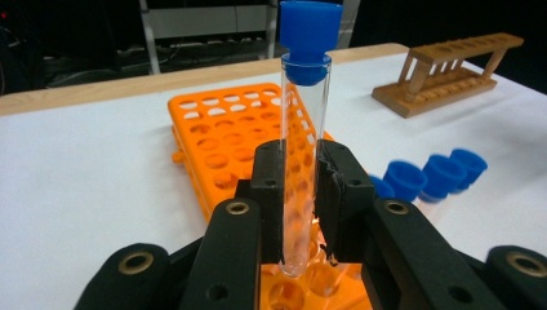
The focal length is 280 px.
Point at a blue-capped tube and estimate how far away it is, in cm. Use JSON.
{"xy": [310, 18], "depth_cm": 6.0}
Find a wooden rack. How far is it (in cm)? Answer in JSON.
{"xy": [443, 83], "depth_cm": 45.4}
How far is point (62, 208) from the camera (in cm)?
22.8
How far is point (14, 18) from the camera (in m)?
1.483
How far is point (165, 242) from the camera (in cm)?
21.4
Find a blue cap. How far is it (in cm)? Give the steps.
Pixel: (405, 177)
Opposite edges: (389, 168), (418, 191)
Size in the image = √((418 − 389)² + (191 − 168)²) = 37 px
Physical size ≈ 1.4 cm
Depth = focal length × physical size ÷ size in the image = 280 × 1.4 ÷ 37 = 10.6 cm
